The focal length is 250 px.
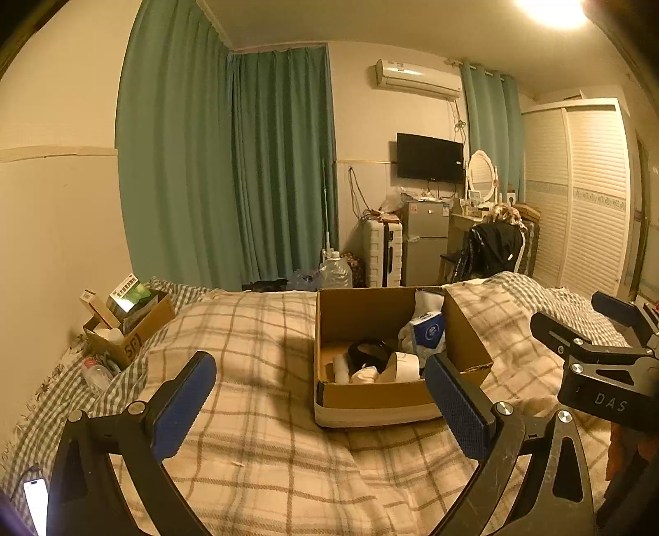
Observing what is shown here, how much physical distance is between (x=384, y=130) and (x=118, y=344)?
2476mm

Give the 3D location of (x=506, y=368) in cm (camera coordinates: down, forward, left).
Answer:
(14.1, 31.6, -30.6)

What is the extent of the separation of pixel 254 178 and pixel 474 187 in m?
2.204

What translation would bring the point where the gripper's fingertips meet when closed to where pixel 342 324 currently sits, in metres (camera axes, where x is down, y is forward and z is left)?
(0.037, 0.299, -0.039)

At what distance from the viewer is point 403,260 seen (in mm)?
2074

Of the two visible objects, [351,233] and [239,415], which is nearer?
[239,415]

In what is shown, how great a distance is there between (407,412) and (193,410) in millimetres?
265

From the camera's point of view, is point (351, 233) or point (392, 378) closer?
point (392, 378)

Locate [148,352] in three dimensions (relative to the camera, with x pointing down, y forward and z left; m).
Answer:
(0.106, 0.309, 0.260)

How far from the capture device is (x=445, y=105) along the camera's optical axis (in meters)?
1.904

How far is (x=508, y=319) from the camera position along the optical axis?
14.74 inches

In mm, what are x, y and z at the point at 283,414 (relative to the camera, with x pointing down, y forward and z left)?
(160, 277, 45)

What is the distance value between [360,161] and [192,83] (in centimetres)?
159.5

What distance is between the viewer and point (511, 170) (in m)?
2.057

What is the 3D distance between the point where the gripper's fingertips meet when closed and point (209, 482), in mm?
189

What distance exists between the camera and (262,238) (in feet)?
7.849

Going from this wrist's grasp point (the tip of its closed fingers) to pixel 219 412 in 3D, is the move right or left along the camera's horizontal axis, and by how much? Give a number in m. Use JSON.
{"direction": "left", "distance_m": 0.117}

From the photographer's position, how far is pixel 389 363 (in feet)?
1.044

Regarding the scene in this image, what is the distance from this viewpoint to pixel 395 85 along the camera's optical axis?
70.66 inches

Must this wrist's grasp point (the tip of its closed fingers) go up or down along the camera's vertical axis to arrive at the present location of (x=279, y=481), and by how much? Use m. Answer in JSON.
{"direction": "down", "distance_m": 0.154}

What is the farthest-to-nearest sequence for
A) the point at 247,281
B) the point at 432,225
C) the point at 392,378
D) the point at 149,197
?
the point at 247,281, the point at 432,225, the point at 149,197, the point at 392,378

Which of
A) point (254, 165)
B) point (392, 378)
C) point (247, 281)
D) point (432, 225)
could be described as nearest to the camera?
point (392, 378)

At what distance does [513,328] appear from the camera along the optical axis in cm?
35.7

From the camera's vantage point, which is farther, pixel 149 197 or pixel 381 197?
pixel 381 197

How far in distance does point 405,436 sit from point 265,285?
220.4 cm

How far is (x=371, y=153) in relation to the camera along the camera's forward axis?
83.22 inches

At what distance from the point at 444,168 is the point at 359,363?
2408 millimetres
